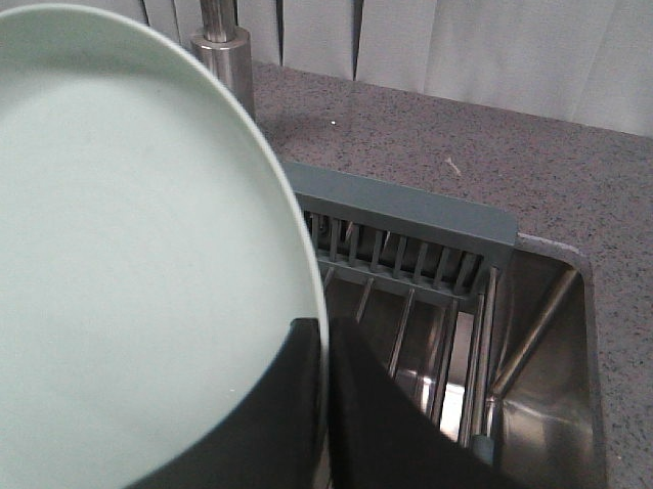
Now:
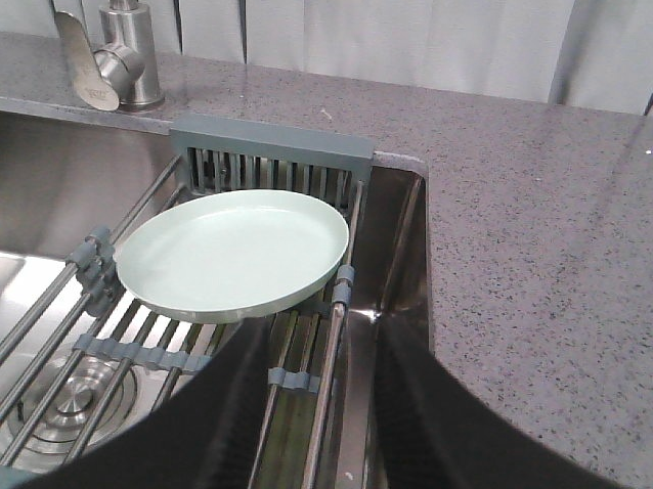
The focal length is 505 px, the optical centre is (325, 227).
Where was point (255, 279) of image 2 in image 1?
hidden
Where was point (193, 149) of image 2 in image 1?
hidden
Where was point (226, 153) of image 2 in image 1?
[328, 215]
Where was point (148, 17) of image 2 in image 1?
[248, 49]
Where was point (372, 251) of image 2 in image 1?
[494, 337]
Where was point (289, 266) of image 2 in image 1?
hidden
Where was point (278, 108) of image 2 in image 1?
[393, 154]
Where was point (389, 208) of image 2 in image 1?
[526, 299]
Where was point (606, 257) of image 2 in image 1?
out of view
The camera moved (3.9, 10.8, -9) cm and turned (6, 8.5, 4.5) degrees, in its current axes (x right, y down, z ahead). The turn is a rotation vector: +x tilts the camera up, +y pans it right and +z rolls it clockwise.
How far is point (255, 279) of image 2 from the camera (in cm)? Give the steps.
Match in image 1: hidden, so can't triangulate
Estimated depth ≈ 39.7 cm
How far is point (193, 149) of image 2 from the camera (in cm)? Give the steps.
Match in image 1: hidden, so can't triangulate
Estimated depth ≈ 49.5 cm
